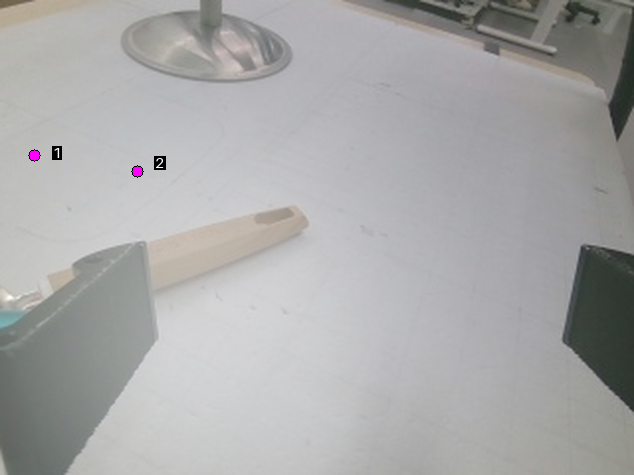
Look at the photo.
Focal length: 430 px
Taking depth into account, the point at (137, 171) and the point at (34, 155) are 58 millimeters apart.
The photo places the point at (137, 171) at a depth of 249 millimeters.
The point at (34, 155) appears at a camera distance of 244 millimeters.
